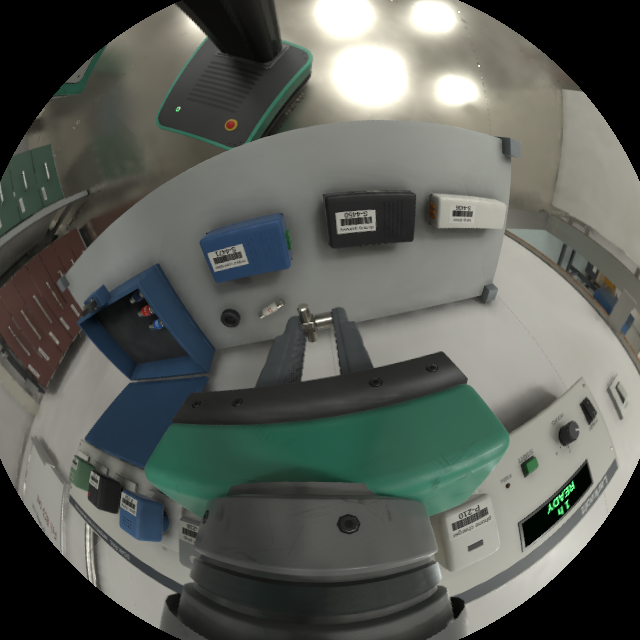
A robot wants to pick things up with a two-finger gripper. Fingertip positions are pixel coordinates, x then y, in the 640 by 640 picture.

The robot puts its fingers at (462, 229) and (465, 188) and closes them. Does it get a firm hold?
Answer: Yes

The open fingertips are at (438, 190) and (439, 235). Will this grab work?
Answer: No

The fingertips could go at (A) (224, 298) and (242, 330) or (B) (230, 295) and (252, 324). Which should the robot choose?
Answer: A

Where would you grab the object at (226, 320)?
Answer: [[217, 310], [246, 321]]

